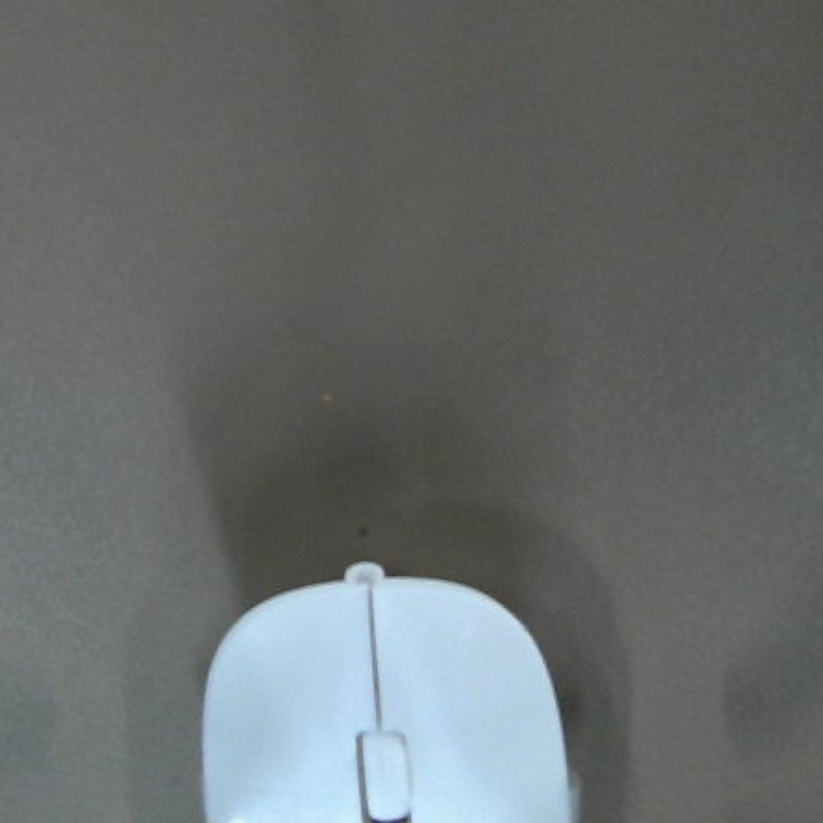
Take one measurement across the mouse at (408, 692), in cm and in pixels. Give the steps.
Real size ≈ 4.8 cm
Edge pixels: (206, 692), (552, 692)
Apparent size = 552 - 206 = 346 px
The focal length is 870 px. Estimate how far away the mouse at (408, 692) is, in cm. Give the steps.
Distance = focal length × real size / apparent size = 870 × 4.8 / 346 = 12.1 cm
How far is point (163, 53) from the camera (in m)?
0.12
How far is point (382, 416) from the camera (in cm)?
13.9
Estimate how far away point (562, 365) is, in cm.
13.7
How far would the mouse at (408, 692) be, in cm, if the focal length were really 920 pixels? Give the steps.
Distance = focal length × real size / apparent size = 920 × 4.8 / 346 = 12.8 cm
